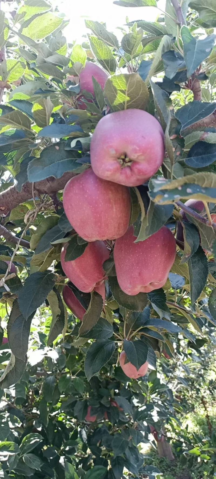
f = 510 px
between the shaded leaf at 98,356 and point 137,115 which is further from camera
Reply in plain English. -> the shaded leaf at 98,356
Camera distance of point 95,275? No need to be exact. Reply in plain English. -> Around 0.63 meters.
I want to know how far the apple at 127,147 is from the camera. No need to be exact. Reply in plain English. -> Close to 0.46 meters.
What is the distance between the shaded leaf at 98,356 and the apple at 127,147, measured point to point? No need to be exact. Reply in plain English. -> Best guess: 0.40 meters.
